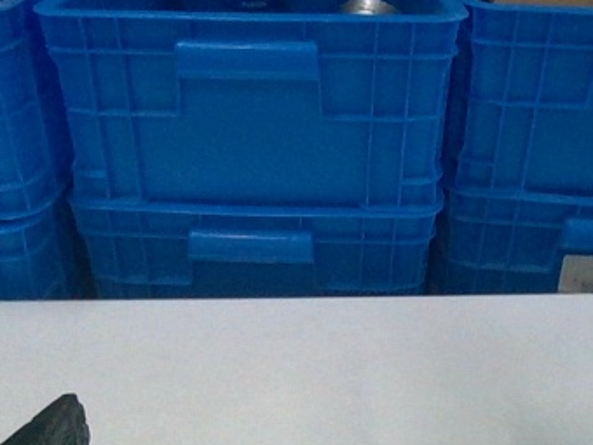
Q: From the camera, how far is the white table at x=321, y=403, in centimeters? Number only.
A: 45.7
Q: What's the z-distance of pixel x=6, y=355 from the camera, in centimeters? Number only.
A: 50.5
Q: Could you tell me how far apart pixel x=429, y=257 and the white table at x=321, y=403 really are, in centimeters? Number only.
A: 28.1
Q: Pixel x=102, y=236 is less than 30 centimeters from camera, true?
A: No.
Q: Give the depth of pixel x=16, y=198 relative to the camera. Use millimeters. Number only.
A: 547
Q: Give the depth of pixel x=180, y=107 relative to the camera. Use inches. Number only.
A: 21.4
